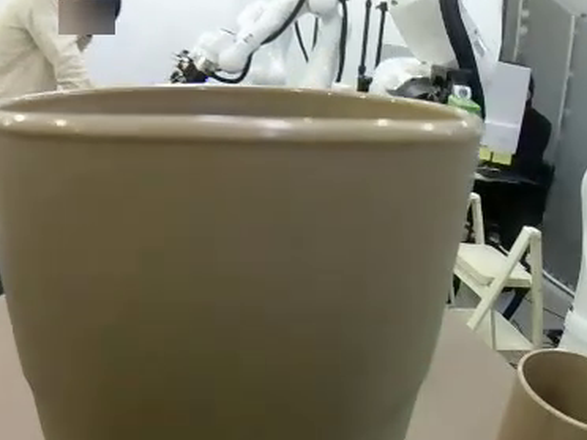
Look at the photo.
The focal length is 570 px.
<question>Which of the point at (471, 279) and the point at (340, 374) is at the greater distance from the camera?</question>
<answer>From the camera's viewpoint, the farther of the point at (471, 279) and the point at (340, 374) is the point at (471, 279).</answer>
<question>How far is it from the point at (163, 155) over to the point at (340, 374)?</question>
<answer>The distance from the point at (163, 155) to the point at (340, 374) is 35 mm.</answer>
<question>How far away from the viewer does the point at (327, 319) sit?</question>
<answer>The z-distance from the camera to the point at (327, 319) is 66 mm.</answer>
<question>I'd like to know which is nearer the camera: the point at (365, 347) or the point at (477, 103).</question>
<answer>Of the point at (365, 347) and the point at (477, 103), the camera is closer to the point at (365, 347).</answer>
